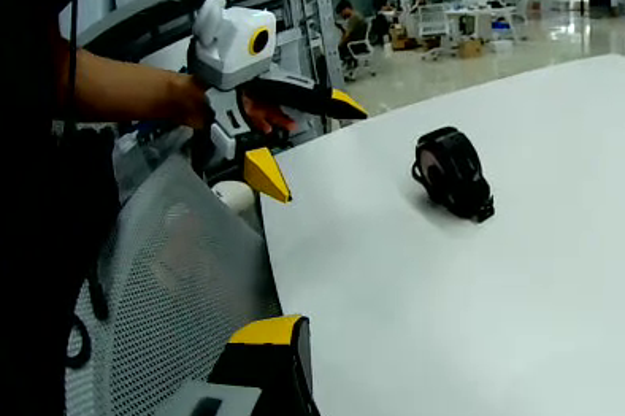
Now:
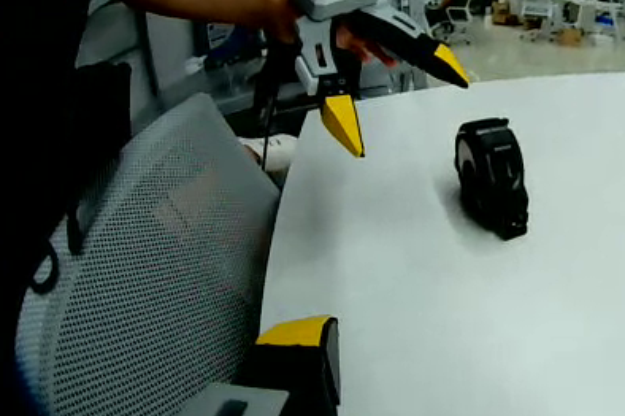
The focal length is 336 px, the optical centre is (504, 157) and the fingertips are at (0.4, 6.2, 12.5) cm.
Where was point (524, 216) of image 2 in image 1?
[489, 200]
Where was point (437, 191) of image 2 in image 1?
[406, 198]
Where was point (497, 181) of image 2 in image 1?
[463, 176]
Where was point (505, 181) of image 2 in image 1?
[469, 175]
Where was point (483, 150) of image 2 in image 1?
[445, 153]
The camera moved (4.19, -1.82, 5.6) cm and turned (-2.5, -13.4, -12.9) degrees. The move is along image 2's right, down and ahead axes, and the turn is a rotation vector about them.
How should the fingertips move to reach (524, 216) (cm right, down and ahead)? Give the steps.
Same point in image 1: (489, 200)
Lens distortion: small
With the camera's turn undone = (489, 200) rotated by (2.5, 13.4, 12.9) degrees = (560, 190)
Shift in x = 560 − 524 = 36 px
Pixels from centre = 560 − 504 = 56 px
Depth = (focal length × move right − pixels from centre × move ahead) ÷ shift = (336 × 4.19 − 56 × 5.6) ÷ 36 = (1407.84 − 313.6) ÷ 36 = 1094.24 ÷ 36 = 30.4 cm
Right of the camera = (x − centre x) × depth ÷ focal length = (524 − 504) × 30.4 ÷ 336 = 1.8 cm
Down from the camera = (y − centre y) × depth ÷ focal length = (216 − 157) × 30.4 ÷ 336 = 5.3 cm
Offset = (right, down, depth) − fingertips = (1.8, 5.3, 30.4) − (0.4, 6.2, 12.5) = (1.4, -0.9, 17.9) cm
If I closed now, would that point be between the fingertips? no
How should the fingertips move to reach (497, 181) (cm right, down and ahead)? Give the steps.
Same point in image 1: (463, 176)
Lens distortion: small
With the camera's turn undone = (463, 176) rotated by (2.5, 13.4, 12.9) degrees = (540, 161)
Shift in x = 540 − 497 = 43 px
Pixels from centre = 540 − 504 = 36 px
Depth = (focal length × move right − pixels from centre × move ahead) ÷ shift = (336 × 4.19 − 36 × 5.6) ÷ 43 = (1407.84 − 201.6) ÷ 43 = 1206.24 ÷ 43 = 28.1 cm
Right of the camera = (x − centre x) × depth ÷ focal length = (497 − 504) × 28.1 ÷ 336 = -0.6 cm
Down from the camera = (y − centre y) × depth ÷ focal length = (181 − 157) × 28.1 ÷ 336 = 2.0 cm
Offset = (right, down, depth) − fingertips = (-0.6, 2.0, 28.1) − (0.4, 6.2, 12.5) = (-1.0, -4.2, 15.6) cm
If I closed now, would that point be between the fingertips? no
